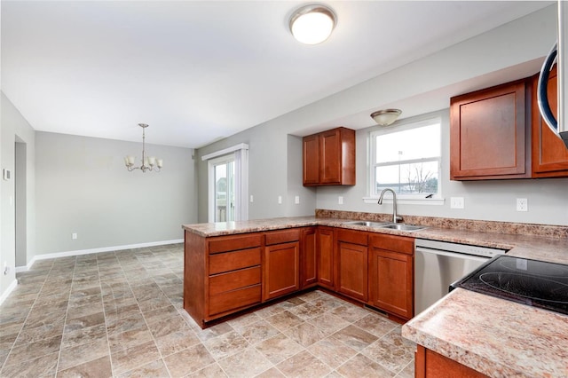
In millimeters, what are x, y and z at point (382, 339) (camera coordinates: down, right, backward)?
(1259, 828, -2180)

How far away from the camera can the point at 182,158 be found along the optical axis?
6570 mm

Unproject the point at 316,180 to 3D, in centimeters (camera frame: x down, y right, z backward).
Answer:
(-12, 46, -373)

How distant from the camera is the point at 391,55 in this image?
2301mm

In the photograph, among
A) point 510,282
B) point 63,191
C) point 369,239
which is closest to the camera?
point 510,282

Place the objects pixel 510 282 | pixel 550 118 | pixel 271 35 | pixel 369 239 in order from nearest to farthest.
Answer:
pixel 550 118 < pixel 510 282 < pixel 271 35 < pixel 369 239

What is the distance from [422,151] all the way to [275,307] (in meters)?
2.42

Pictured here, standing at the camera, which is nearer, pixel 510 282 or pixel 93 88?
pixel 510 282

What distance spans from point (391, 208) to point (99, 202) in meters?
5.69

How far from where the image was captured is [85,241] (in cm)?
534

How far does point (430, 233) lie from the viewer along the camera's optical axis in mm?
2273

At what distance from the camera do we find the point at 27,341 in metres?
2.19

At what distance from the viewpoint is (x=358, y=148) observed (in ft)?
11.7

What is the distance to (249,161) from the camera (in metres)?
4.68

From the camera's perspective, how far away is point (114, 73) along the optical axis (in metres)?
2.61

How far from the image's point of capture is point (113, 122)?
435 cm

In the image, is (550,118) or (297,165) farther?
(297,165)

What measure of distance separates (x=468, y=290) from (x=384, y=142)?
8.78 ft

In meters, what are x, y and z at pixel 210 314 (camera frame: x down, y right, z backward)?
(1.15, -0.67, -2.39)

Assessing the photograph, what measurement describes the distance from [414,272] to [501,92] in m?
1.65

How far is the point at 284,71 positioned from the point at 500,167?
2.07 meters

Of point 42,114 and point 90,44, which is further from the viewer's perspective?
point 42,114

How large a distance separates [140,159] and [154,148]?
1.32 feet
